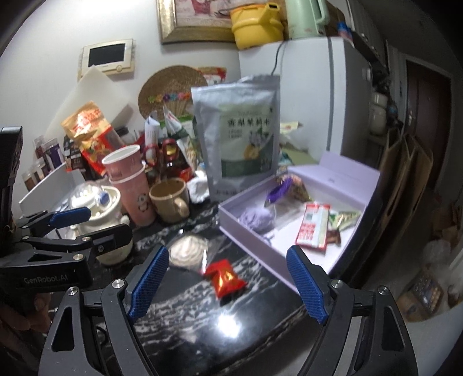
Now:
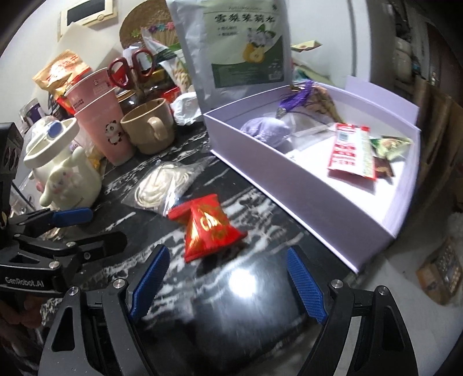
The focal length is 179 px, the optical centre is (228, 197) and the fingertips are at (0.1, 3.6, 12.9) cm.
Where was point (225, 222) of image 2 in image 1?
[236, 276]
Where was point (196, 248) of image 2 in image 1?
[223, 291]
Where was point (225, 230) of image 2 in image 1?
[236, 280]
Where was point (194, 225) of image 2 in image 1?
[220, 279]
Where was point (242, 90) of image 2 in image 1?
[241, 179]
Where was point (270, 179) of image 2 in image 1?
[259, 253]
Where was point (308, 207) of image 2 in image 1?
[280, 268]
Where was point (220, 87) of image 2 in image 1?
[225, 177]
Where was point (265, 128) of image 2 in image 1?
[257, 218]
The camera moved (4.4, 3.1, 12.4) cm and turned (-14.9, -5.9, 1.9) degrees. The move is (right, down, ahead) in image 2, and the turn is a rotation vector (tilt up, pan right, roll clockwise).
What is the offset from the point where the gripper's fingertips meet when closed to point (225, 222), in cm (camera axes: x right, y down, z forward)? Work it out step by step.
Same point in image 1: (236, 276)
Lens distortion: too large to triangulate
Estimated depth ≈ 13.9 cm
Right of the camera = (x - centre x) × depth / focal length = (225 - 228) × 13.9 / 179 = -0.2 cm
Down from the camera = (y - centre y) × depth / focal length = (222 - 197) × 13.9 / 179 = 1.9 cm
From the fingertips = (right, down, depth) - fingertips = (-0.2, 1.9, 13.9) - (0.1, 3.6, 12.9) = (-0.3, -1.7, 1.0) cm
Between the fingers? maybe
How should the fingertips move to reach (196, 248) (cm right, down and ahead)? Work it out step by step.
Same point in image 1: (223, 291)
Lens distortion: large, but it has little effect on this depth
With the camera's turn undone = (223, 291) rotated by (14.9, 5.9, -1.9) degrees = (243, 238)
Shift in x = 243 - 196 = 47 px
Pixels from centre = 243 - 228 = 15 px
Depth = (focal length × move right - pixels from centre × move ahead) / shift = (179 × 4.4 - 15 × 12.4) / 47 = (787.6 - 186) / 47 = 601.6 / 47 = 12.8 cm
Right of the camera ≈ -2.3 cm
Down from the camera ≈ 3.8 cm
From the fingertips = (right, down, depth) - fingertips = (-2.3, 3.8, 12.8) - (0.1, 3.6, 12.9) = (-2.4, 0.2, -0.1) cm
Between the fingers? maybe
